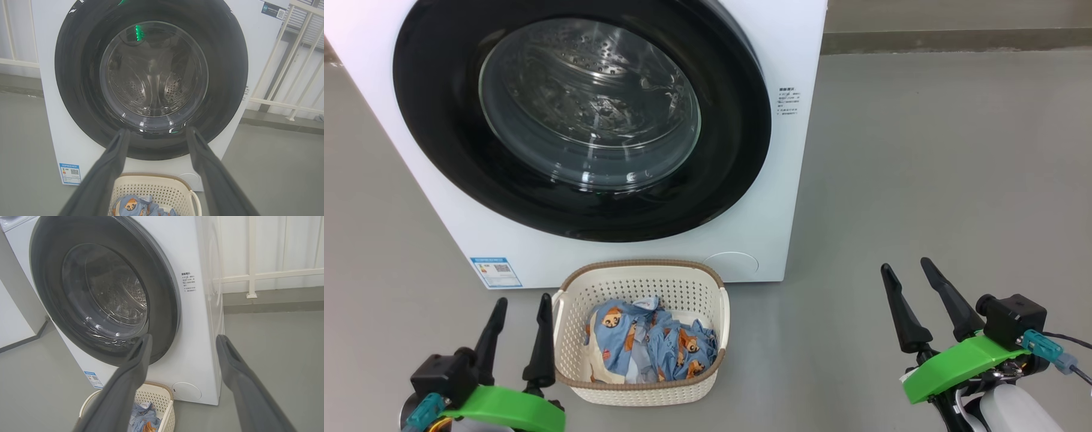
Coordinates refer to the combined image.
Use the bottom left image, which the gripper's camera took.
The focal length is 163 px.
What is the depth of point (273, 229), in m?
1.044
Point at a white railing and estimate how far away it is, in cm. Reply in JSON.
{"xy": [298, 271], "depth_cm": 108.8}
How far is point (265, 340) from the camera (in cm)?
88.1
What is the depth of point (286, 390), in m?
0.605
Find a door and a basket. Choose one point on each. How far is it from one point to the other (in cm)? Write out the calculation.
Door: pixel (162, 303), depth ≈ 39.3 cm
Basket: pixel (156, 399), depth ≈ 60.9 cm
Difference in the image plane ≈ 33.2 cm
Depth difference = 60.9 - 39.3 = 21.6 cm
Total distance = √(difference in the image plane² + depth difference²) = √(33.2² + 21.6²) = 39.6 cm
